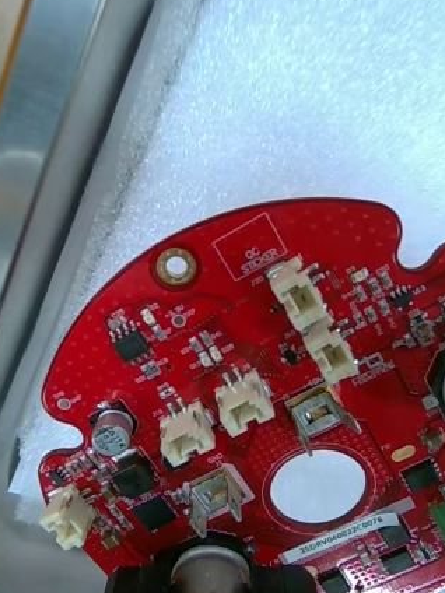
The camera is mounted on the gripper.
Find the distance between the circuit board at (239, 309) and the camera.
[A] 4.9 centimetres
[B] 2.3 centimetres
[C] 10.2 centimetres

C

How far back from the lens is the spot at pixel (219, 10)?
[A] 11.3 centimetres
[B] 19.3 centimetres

A

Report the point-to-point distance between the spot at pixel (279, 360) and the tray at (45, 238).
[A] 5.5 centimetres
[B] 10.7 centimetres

A

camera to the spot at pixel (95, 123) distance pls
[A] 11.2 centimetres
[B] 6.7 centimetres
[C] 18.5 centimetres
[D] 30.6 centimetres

A

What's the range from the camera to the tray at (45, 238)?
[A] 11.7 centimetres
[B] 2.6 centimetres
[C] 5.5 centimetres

A

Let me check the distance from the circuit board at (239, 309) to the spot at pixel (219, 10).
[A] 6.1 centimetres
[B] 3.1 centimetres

A

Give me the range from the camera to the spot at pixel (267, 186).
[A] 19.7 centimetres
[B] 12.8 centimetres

B

